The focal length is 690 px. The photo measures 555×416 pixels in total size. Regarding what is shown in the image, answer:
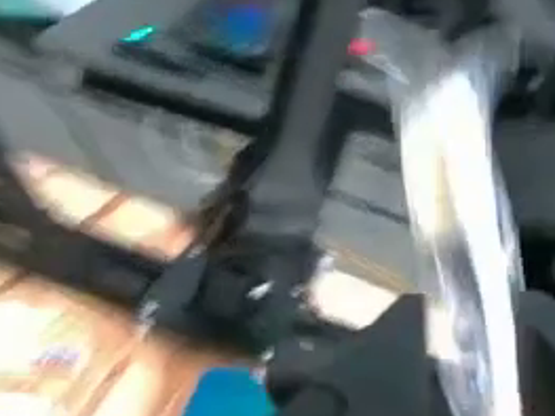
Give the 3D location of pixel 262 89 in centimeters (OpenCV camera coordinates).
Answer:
(-1.8, -18.2, 106.7)

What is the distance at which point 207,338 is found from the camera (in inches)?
23.95

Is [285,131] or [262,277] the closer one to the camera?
[285,131]

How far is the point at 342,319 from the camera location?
70.2 centimetres

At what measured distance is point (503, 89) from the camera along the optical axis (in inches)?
10.48

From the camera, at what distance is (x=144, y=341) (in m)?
0.60

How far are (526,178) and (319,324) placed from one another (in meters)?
0.48

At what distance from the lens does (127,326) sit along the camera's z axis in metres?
0.61

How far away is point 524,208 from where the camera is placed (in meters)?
0.18

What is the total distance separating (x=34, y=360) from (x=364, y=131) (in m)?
0.56

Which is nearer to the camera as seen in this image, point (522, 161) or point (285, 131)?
point (522, 161)

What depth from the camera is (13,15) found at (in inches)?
141.07

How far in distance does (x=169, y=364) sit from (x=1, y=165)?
211mm

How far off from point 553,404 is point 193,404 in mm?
414

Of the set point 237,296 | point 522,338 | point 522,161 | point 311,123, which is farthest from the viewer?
point 237,296

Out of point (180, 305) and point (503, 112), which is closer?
point (503, 112)

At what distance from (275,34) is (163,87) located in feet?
1.12

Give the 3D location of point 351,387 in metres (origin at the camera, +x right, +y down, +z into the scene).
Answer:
(0.008, 0.019, 0.072)

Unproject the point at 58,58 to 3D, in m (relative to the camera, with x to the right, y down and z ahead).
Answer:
(-0.286, -0.201, 0.980)

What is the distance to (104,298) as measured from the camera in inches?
24.70

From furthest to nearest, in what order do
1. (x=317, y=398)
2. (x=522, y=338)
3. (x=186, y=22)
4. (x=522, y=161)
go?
(x=186, y=22)
(x=522, y=161)
(x=522, y=338)
(x=317, y=398)

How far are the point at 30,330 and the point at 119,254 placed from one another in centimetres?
11.5

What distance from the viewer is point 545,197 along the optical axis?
0.18 metres
